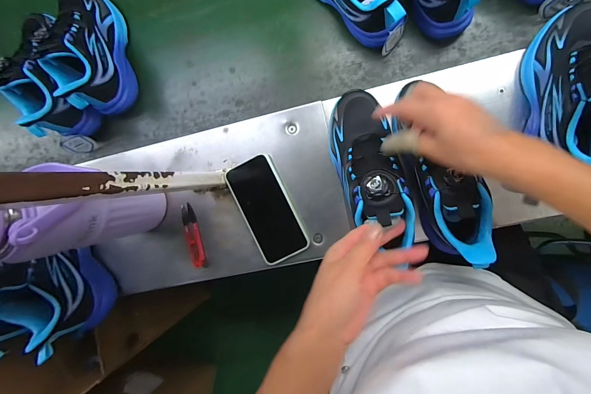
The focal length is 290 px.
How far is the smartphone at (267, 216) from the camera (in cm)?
43.8
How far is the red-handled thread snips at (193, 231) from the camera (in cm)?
45.8
